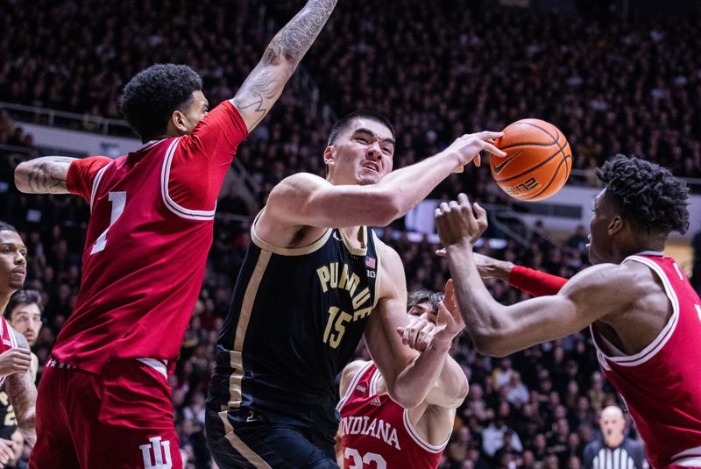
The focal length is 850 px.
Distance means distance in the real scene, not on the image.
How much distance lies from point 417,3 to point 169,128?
22.6 metres

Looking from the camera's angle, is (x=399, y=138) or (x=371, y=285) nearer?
(x=371, y=285)

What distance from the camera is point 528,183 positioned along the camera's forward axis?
13.2ft

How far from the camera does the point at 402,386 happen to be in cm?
391

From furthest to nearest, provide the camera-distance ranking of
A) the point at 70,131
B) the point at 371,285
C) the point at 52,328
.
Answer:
the point at 70,131
the point at 52,328
the point at 371,285

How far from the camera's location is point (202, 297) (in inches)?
525

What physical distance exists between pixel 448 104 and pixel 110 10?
833 centimetres

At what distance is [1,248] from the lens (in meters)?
4.99

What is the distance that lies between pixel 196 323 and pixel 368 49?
38.0ft

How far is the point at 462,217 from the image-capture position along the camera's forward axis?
330 centimetres

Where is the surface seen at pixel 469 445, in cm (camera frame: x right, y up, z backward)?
(175, -311, -1255)

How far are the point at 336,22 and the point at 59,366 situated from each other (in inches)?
816

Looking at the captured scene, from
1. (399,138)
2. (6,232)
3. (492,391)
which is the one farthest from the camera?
(399,138)

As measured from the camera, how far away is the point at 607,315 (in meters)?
3.12

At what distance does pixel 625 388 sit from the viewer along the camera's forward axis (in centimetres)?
321

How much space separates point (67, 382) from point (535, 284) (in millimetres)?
2080

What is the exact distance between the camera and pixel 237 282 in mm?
3674

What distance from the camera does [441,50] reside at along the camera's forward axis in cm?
2322

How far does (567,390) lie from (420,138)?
23.3 ft

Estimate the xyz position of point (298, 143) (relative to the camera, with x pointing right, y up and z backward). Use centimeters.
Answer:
(-109, 190, -1778)

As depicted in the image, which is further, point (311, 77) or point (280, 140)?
point (311, 77)

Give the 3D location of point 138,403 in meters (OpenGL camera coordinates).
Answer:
(-0.78, -0.62, -3.13)
